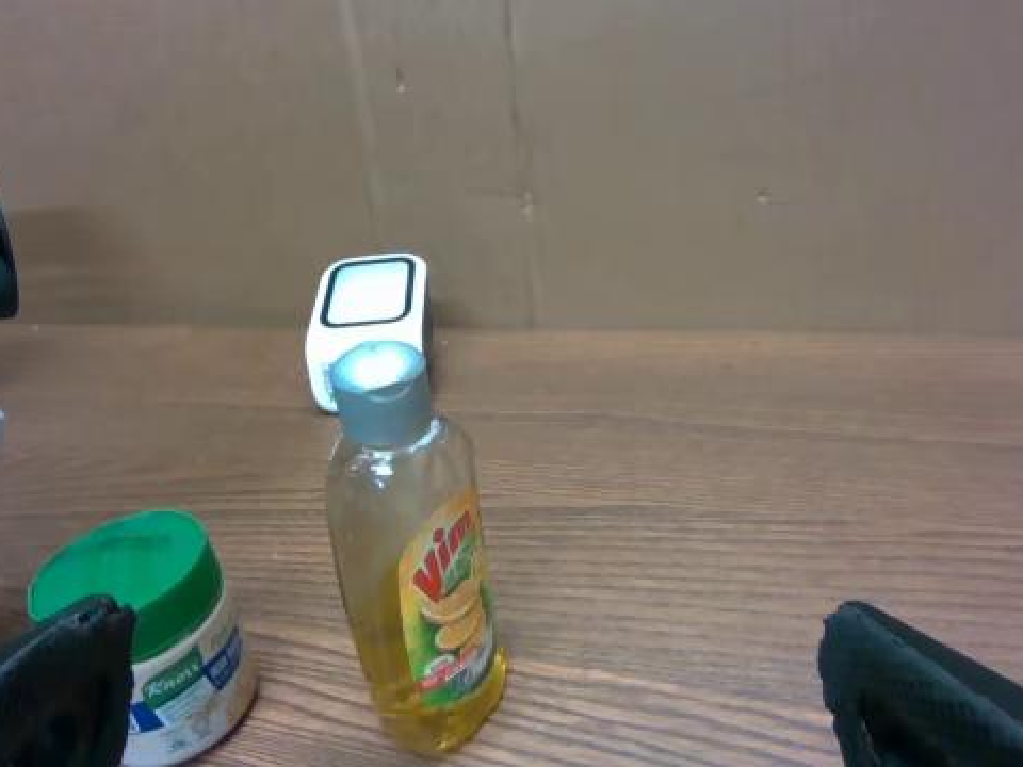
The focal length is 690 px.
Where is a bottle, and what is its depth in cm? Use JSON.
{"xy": [410, 557], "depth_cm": 22.8}
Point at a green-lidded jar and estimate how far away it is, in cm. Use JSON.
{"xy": [141, 561], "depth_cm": 25.7}
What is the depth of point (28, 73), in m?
0.68
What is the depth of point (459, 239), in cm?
63.1
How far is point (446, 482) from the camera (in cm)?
22.9
